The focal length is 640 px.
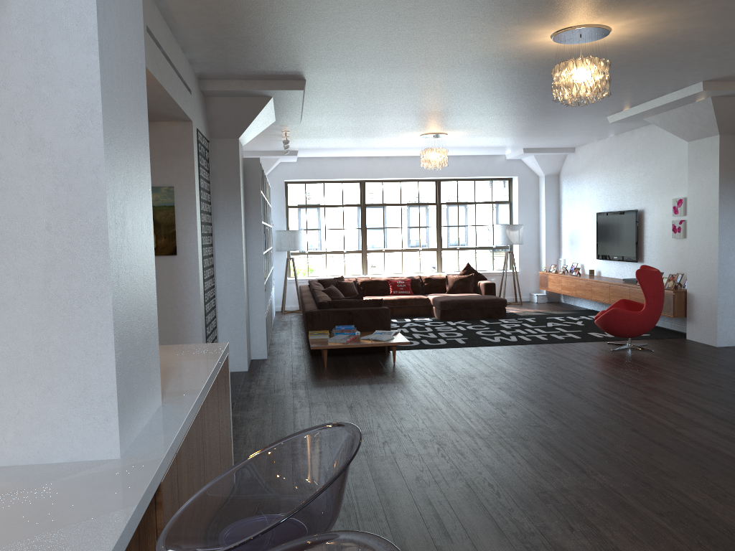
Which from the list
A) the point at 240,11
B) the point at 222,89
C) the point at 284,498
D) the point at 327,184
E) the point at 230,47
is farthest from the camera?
the point at 327,184

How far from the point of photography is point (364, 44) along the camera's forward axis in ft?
16.6

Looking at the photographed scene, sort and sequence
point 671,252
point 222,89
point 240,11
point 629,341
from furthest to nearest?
point 671,252 → point 629,341 → point 222,89 → point 240,11

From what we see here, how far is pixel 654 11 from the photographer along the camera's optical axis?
4485 mm

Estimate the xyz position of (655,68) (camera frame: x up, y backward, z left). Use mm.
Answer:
(1987, -6107, -2765)

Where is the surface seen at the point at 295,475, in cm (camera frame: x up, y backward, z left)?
(-53, -169, 19)

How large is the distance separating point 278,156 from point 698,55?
24.2 feet

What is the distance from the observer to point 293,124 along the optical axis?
8158mm

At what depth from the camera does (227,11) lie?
4.26 metres

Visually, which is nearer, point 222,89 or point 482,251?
point 222,89

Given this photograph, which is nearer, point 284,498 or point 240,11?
point 284,498

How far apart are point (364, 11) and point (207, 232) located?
9.22ft

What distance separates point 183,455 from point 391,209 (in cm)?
1110

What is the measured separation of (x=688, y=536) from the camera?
3.04 meters

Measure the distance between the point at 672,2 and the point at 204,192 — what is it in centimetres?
418

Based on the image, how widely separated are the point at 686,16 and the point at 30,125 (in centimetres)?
455

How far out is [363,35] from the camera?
4850 mm

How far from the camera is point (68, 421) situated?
1.80m

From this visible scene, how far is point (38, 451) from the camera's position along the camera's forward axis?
180 cm

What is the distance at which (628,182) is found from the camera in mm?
10151

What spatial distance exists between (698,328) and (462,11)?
5673mm

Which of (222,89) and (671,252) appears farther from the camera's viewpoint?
(671,252)

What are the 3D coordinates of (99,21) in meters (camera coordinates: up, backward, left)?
(0.70, -1.77, 0.74)
